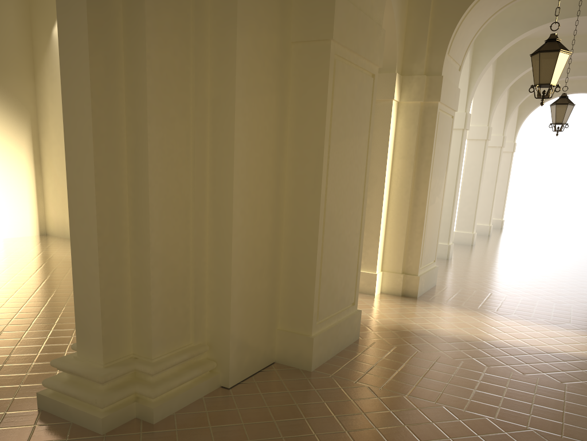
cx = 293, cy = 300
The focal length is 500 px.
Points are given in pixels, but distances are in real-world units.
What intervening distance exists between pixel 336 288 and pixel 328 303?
256 millimetres

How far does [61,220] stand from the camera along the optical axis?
47.5 ft

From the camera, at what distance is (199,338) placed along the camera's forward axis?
5230 mm

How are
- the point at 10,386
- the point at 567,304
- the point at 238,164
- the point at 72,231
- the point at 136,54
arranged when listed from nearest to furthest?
the point at 136,54, the point at 72,231, the point at 238,164, the point at 10,386, the point at 567,304

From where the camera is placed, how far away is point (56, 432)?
4328 millimetres

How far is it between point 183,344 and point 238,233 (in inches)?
49.0

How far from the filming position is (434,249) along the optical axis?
10546 millimetres

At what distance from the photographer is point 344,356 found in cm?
647

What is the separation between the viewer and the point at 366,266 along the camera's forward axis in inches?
384

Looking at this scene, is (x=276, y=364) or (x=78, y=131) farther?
(x=276, y=364)

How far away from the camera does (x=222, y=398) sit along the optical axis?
512 centimetres

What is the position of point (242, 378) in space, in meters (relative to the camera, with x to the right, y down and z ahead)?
(-0.56, 0.85, 5.54)

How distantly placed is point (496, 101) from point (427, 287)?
31.5 feet

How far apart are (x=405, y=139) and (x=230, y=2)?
5449mm

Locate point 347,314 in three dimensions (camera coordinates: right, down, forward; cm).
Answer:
(73, 19, 677)

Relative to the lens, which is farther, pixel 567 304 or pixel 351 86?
pixel 567 304

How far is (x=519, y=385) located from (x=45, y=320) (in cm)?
639

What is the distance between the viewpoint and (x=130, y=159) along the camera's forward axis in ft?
14.3

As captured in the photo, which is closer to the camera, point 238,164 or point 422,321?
point 238,164

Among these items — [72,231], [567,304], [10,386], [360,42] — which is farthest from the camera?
[567,304]

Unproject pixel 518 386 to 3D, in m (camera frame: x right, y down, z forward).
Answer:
(2.61, 0.99, 5.81)

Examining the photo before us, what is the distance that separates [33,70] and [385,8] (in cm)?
1040

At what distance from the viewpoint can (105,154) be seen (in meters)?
4.18
